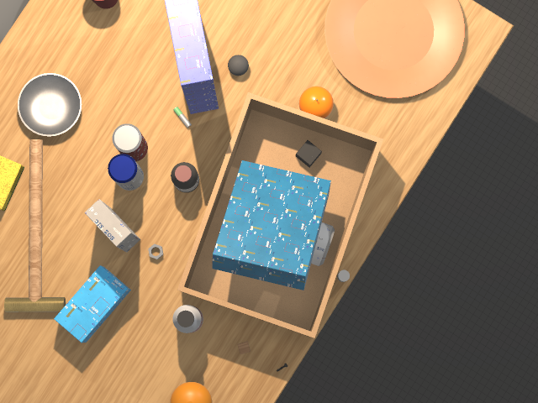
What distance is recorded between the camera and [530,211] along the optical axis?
3.304 meters

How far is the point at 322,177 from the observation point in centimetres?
242.6

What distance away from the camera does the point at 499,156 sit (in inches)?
130.61

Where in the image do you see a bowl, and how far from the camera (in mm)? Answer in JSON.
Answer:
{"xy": [50, 104], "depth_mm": 2436}

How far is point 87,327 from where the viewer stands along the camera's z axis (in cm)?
233.3

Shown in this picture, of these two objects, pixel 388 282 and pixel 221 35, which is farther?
pixel 388 282

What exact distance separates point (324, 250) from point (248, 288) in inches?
6.83

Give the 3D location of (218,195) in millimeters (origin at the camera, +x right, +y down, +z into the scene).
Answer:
(-93, -12, 2344)

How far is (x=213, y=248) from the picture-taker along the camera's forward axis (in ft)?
7.913

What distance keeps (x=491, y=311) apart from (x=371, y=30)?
42.98 inches

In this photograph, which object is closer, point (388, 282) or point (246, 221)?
point (246, 221)

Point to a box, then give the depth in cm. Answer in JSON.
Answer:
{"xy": [271, 225], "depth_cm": 227.3}

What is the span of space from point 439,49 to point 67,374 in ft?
3.058

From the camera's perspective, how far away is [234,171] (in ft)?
7.960

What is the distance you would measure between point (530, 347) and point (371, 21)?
3.883ft

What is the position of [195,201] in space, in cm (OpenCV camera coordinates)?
(-13.9, -0.1, 242.3)

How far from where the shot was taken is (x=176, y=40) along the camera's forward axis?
7.072 ft

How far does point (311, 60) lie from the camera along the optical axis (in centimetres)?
245.1

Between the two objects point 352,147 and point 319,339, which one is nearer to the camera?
point 352,147
